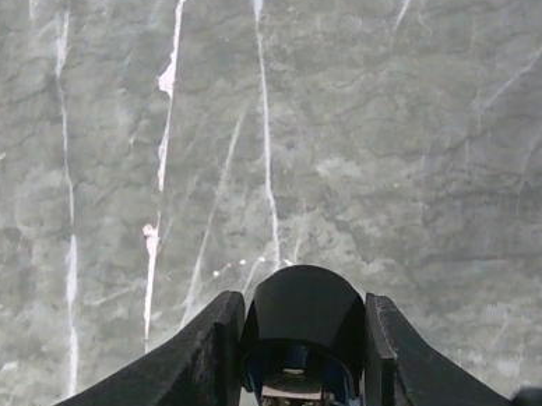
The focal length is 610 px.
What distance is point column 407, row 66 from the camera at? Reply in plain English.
From the viewpoint of this photo, point column 407, row 66 is 0.264 m away.
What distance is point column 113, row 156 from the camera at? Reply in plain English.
From the viewpoint of this photo, point column 113, row 156 is 0.295 m away.
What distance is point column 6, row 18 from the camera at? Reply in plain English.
From the viewpoint of this photo, point column 6, row 18 is 0.320 m away.
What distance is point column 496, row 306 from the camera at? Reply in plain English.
From the viewpoint of this photo, point column 496, row 306 is 0.241 m away.
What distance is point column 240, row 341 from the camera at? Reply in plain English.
From the viewpoint of this photo, point column 240, row 341 is 0.144 m away.
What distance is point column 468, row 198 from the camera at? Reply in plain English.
From the viewpoint of this photo, point column 468, row 198 is 0.250 m away.
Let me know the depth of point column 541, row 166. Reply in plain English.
Looking through the camera, point column 541, row 166 is about 0.244 m away.
